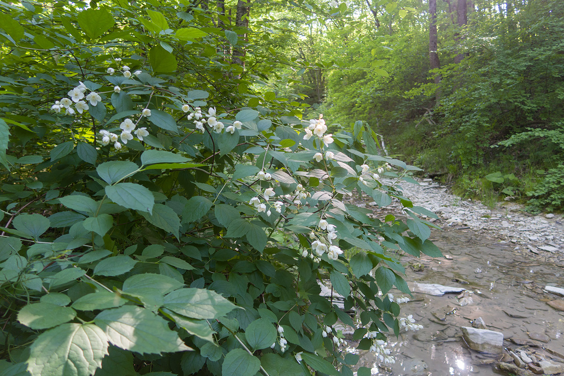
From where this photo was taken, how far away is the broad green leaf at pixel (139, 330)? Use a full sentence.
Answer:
Looking through the camera, the broad green leaf at pixel (139, 330) is about 12.3in away.
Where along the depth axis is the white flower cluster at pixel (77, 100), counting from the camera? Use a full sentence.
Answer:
The distance from the camera to the white flower cluster at pixel (77, 100) comes out to 23.9in.
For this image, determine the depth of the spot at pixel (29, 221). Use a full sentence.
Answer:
The depth of the spot at pixel (29, 221) is 19.2in.
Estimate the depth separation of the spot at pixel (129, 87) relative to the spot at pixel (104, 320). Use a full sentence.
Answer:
The difference in camera distance, the spot at pixel (129, 87) minus the spot at pixel (104, 320), is 13.1in.
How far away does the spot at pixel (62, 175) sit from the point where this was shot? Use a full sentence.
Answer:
The spot at pixel (62, 175) appears at a camera distance of 28.7in.
